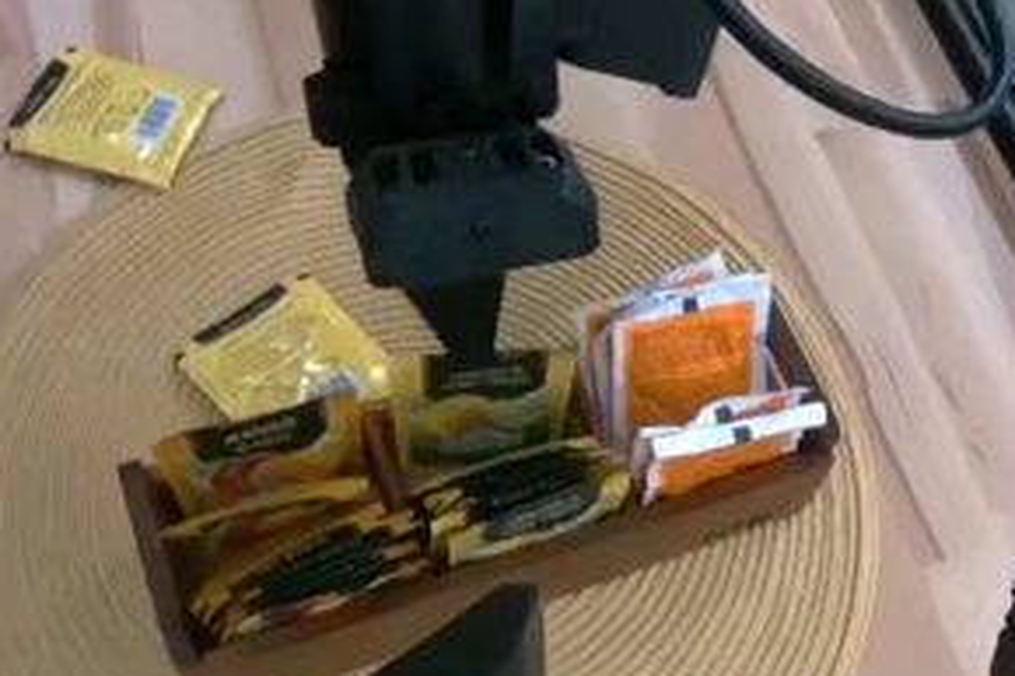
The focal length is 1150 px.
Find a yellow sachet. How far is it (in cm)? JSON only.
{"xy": [110, 113], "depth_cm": 49.9}
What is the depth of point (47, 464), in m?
0.428
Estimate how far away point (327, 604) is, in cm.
35.6
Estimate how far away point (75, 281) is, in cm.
46.4
